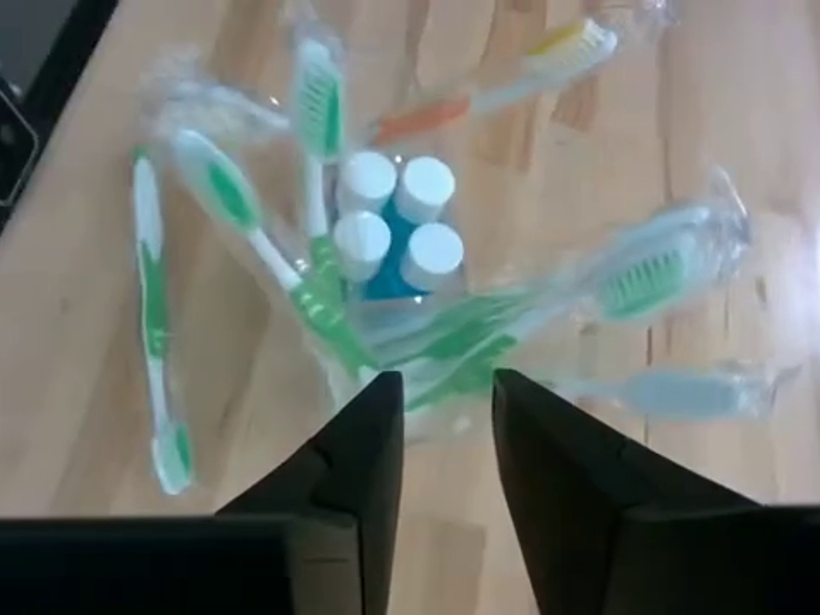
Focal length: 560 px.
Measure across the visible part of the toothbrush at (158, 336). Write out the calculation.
Actual span ~ 18.2 cm
Endpoints: (137, 150), (176, 493)
Apparent span = sqrt((176 - 137)**2 + (493 - 150)**2) = 345 px
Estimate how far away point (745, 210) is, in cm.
39.1
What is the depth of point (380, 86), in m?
0.359
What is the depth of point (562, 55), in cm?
19.8
